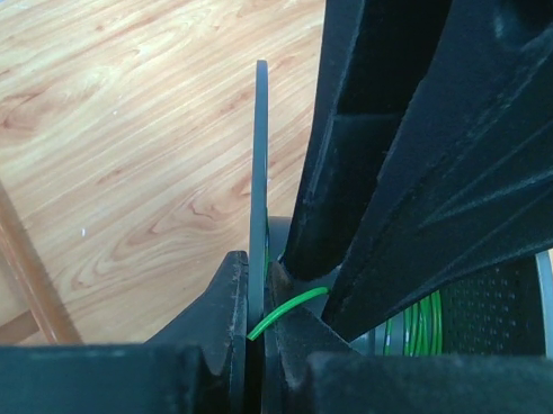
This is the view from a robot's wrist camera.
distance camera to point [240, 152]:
45.6 cm
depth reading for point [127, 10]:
52.2 cm
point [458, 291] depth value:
14.9 cm
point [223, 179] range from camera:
44.1 cm
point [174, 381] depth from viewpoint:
3.4 cm
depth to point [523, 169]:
9.0 cm
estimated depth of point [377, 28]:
9.0 cm
